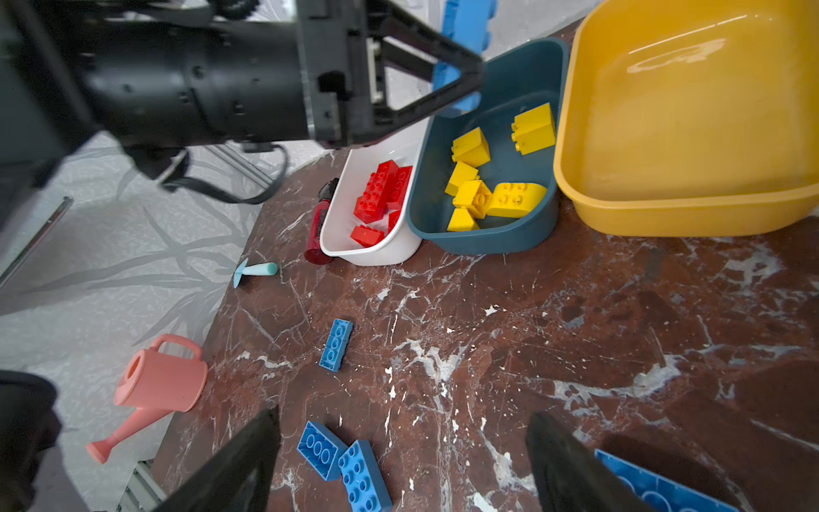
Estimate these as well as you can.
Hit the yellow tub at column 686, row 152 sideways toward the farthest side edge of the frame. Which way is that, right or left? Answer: Left.
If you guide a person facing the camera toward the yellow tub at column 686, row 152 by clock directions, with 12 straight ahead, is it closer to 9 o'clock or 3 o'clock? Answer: 9 o'clock.
